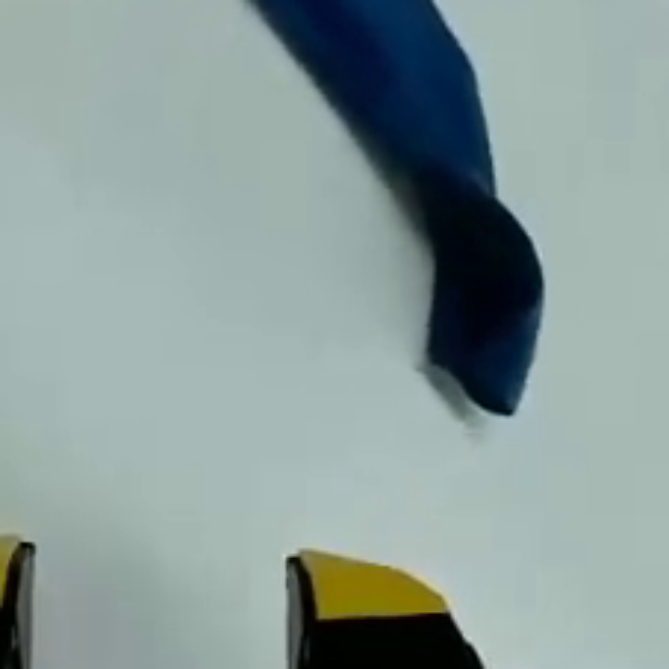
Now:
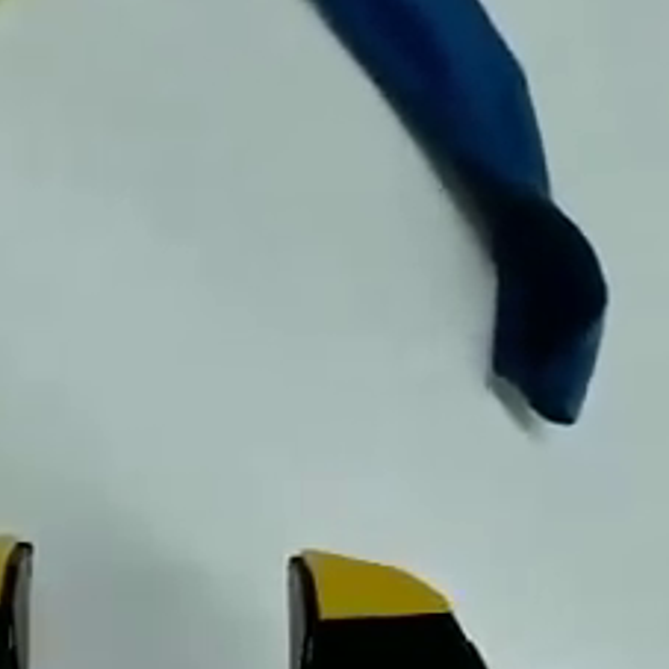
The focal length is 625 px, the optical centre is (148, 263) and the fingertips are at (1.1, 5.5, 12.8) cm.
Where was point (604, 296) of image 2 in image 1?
[540, 285]
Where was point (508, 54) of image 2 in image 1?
[456, 47]
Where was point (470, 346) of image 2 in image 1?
[406, 336]
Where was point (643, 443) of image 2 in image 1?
[600, 439]
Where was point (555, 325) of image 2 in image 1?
[491, 315]
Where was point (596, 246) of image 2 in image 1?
[533, 235]
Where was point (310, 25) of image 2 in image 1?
[250, 23]
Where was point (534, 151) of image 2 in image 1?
[479, 144]
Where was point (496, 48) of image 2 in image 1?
[444, 42]
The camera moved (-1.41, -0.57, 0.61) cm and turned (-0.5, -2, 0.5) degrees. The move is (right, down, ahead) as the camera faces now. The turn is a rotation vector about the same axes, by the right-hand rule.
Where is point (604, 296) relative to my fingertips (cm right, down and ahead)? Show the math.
Same point in image 1: (540, 285)
Lens distortion: too large to triangulate
Depth ≈ 16.2 cm
Right of the camera ≈ 14.7 cm
Down from the camera ≈ 1.1 cm
Offset = (right, down, depth) − fingertips = (14.7, 1.1, 16.2) − (1.1, 5.5, 12.8) = (13.6, -4.4, 3.4) cm
Would closing now pinch that exact spot? no
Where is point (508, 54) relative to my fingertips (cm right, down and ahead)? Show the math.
Same point in image 1: (456, 47)
Lens distortion: too large to triangulate
Depth ≈ 23.6 cm
Right of the camera ≈ 16.2 cm
Down from the camera ≈ -9.4 cm
Offset = (right, down, depth) − fingertips = (16.2, -9.4, 23.6) − (1.1, 5.5, 12.8) = (15.1, -14.9, 10.8) cm
Would closing now pinch that exact spot? no
